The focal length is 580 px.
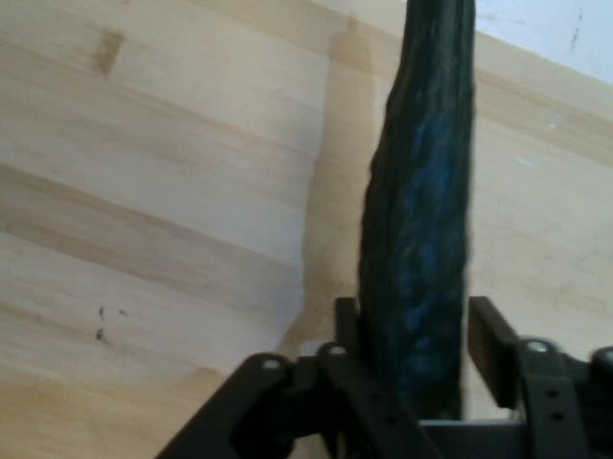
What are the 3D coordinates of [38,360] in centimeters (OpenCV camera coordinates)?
(-9.5, 4.7, 20.7)

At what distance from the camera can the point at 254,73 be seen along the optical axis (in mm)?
253

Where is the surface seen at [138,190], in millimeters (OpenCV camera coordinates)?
(-67, -15, 229)

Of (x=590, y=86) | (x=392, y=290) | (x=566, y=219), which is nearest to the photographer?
(x=392, y=290)

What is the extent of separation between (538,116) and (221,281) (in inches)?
6.74

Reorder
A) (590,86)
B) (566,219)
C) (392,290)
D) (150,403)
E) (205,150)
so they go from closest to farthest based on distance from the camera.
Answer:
(392,290) → (150,403) → (205,150) → (566,219) → (590,86)

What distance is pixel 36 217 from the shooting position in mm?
219

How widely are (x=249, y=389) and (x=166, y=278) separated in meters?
0.11

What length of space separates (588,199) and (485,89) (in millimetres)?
71

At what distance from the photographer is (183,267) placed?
22.6 cm

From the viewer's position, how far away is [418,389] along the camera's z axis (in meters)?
0.15

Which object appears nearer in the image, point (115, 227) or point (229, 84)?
point (115, 227)

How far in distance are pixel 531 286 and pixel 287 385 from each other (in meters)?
0.16

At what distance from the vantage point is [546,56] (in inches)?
12.00

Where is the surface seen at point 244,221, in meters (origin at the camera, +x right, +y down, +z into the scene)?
(-0.025, -0.003, 0.236)

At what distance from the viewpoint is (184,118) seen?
0.791 ft

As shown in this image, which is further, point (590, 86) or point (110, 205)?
point (590, 86)

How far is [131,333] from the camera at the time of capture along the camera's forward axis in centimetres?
21.6

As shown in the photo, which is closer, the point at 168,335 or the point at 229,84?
the point at 168,335

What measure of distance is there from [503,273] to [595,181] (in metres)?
0.07

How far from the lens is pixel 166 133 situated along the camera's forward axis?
0.24m

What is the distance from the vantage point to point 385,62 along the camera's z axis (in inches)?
10.63

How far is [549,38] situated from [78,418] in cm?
28.7
